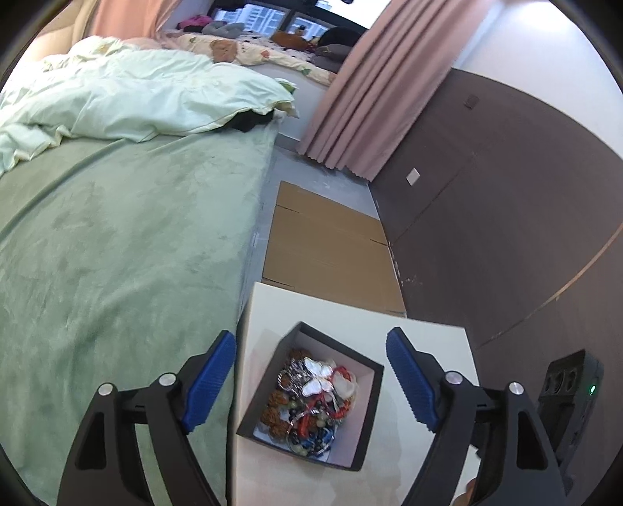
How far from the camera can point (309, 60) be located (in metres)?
1.264

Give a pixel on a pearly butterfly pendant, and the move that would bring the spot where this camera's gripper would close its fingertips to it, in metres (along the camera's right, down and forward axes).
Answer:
[319,376], offset (0.009, 0.076, 0.092)

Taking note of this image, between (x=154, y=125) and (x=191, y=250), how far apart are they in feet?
1.106

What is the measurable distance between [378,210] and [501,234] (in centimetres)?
94.7

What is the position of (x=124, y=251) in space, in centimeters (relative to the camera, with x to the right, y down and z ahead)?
(-23.0, -1.8, 22.9)

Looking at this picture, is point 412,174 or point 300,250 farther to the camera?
point 412,174

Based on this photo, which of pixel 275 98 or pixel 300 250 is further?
pixel 300 250

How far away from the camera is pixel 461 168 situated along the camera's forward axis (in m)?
0.933

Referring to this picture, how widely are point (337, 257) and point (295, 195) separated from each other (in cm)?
43.6

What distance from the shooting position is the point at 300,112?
1379mm

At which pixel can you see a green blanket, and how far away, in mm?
(116, 253), 221 mm

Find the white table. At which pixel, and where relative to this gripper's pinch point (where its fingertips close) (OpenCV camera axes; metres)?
(428, 338), offset (0.209, 0.094, 0.246)

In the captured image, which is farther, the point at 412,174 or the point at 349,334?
the point at 412,174

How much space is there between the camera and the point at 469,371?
0.369 m

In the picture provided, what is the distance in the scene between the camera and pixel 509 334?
22.48 inches

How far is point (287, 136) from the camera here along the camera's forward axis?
4.994ft

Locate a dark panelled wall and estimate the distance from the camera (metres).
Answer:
[506, 214], 0.678 metres

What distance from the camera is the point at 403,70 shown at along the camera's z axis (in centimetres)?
99.3

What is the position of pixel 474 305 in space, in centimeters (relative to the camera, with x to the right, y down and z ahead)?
(62.2, 14.9, 74.8)

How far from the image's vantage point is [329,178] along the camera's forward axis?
62.29 inches

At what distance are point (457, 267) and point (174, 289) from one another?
100.0 cm

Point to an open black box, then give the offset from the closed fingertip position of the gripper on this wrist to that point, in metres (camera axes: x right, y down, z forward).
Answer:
(297,442), offset (-0.012, 0.120, 0.038)
